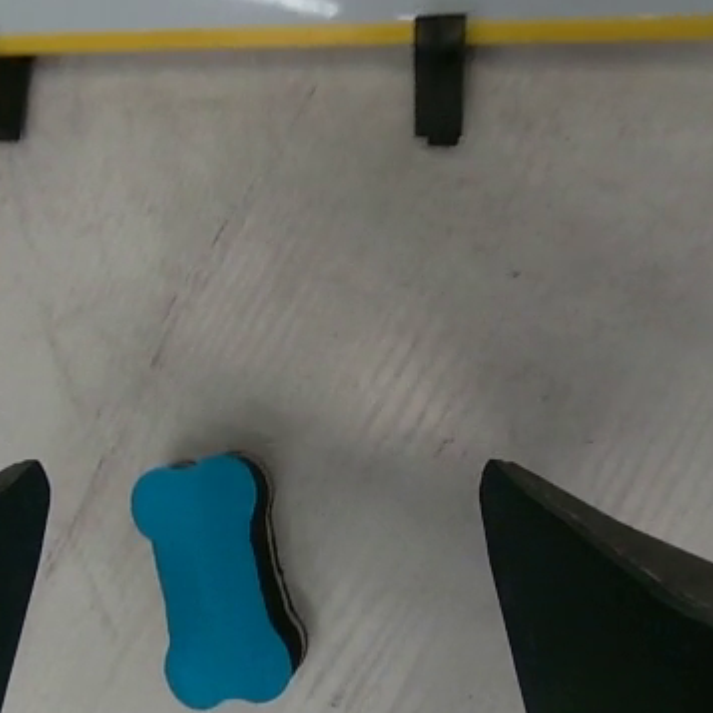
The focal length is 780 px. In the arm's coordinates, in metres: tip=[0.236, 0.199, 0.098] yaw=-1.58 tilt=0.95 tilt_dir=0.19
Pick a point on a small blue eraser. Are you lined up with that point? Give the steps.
Small blue eraser: at (236, 634)
Spot straight below the gripper: (345, 459)
Offset right in the image ≈ -0.029 m
Offset up in the image ≈ -0.049 m
Image right, in the arm's axes = (cos(yaw), sin(yaw)) = (cos(-1.58), sin(-1.58)) = (-0.009, -1.000)
Image up, in the arm's axes = (-sin(yaw), cos(yaw)) = (1.000, -0.009)
Move = offset right × image right + offset up × image up = -0.029 × (-0.009, -1.000) + (-0.049) × (1.000, -0.009) = (-0.049, 0.029) m
Target = tip + move = (0.236, 0.199) + (-0.049, 0.029) = (0.187, 0.228) m
Distance to move = √((-0.049)² + 0.029²) = 0.057 m
Lined up (within 0.02 m)? 0.057 ≥ 0.02, so no
